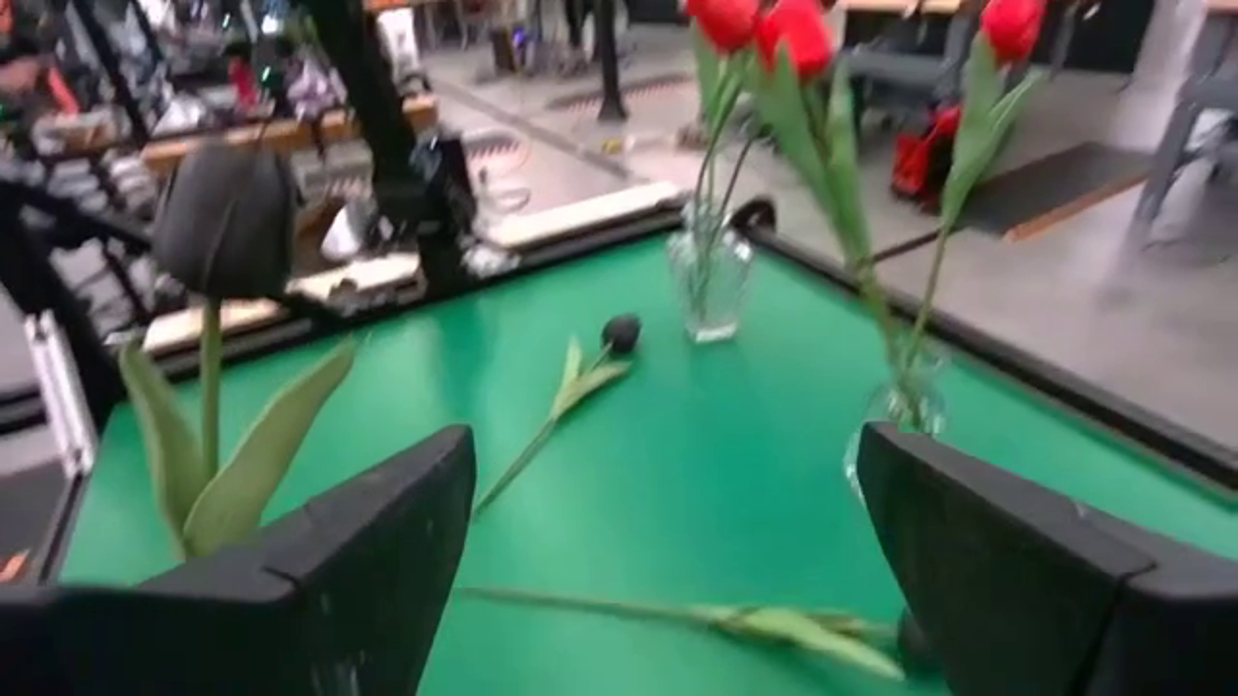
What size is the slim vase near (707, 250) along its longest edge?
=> 5.6 inches
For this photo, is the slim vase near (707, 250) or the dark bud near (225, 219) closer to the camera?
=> The dark bud
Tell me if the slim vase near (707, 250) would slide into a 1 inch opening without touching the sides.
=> Nope
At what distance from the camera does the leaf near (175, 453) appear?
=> 7.4 inches
